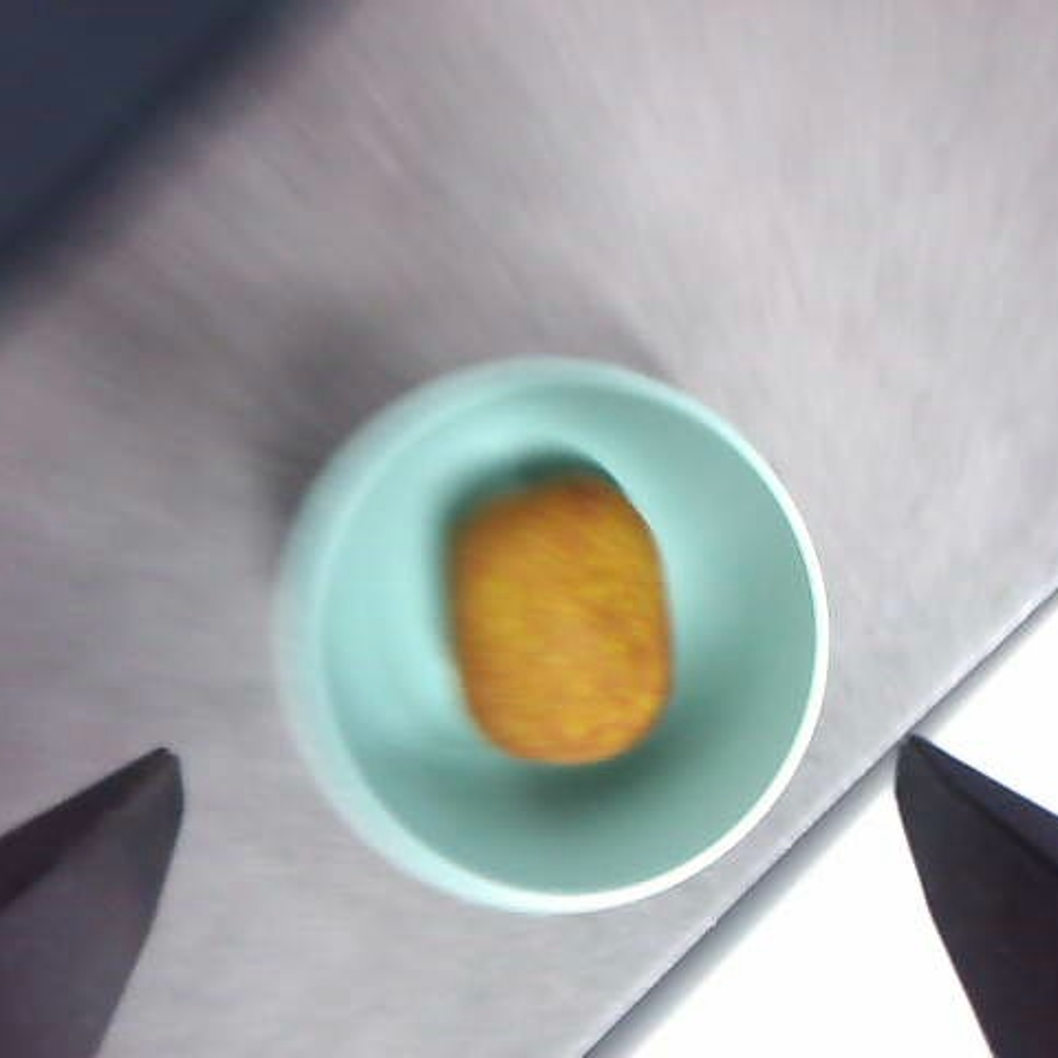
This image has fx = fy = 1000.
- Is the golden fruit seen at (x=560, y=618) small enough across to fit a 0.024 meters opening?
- no
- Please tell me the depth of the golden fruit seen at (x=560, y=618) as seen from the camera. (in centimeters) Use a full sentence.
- The range from the camera to the golden fruit seen at (x=560, y=618) is 22.9 centimeters.
